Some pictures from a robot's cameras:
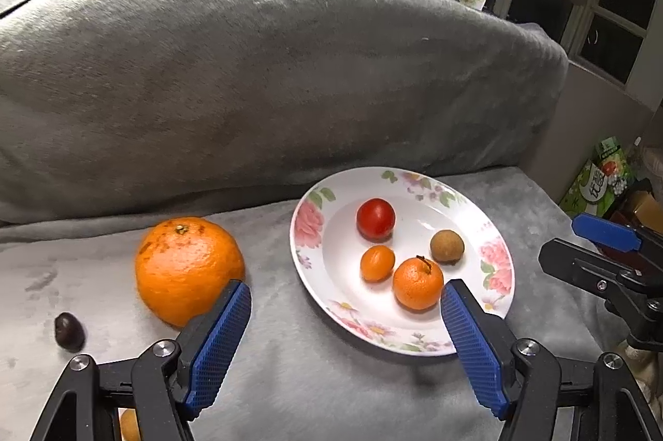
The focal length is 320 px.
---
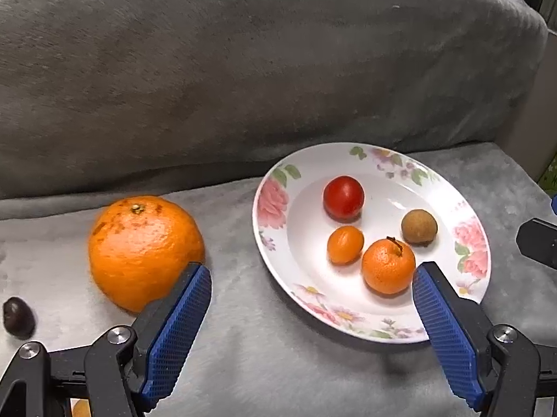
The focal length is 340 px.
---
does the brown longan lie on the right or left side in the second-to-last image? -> right
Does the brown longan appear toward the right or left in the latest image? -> right
